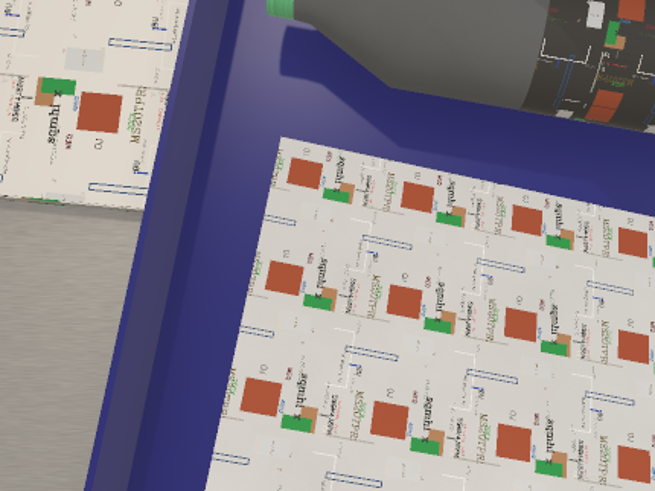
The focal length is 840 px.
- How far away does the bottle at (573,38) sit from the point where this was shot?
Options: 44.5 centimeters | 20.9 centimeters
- 44.5 centimeters
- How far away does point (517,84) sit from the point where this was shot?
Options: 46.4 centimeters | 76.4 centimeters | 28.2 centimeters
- 46.4 centimeters
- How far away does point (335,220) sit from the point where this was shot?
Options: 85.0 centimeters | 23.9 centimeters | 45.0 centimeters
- 45.0 centimeters
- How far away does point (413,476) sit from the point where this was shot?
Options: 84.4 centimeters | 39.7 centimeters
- 39.7 centimeters
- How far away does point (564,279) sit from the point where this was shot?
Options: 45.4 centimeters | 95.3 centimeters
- 45.4 centimeters
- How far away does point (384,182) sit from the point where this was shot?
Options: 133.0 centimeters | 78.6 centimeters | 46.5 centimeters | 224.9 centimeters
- 46.5 centimeters
